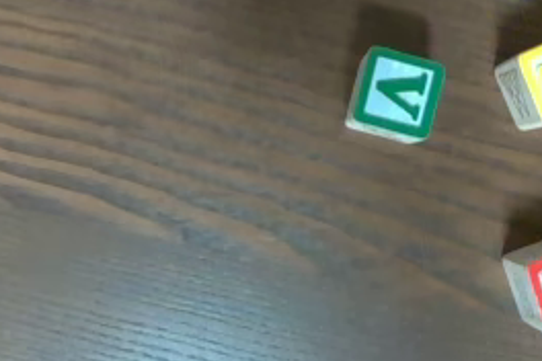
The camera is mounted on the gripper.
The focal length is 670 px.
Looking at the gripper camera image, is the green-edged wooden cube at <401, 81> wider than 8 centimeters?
no
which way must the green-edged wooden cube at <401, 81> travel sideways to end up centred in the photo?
left
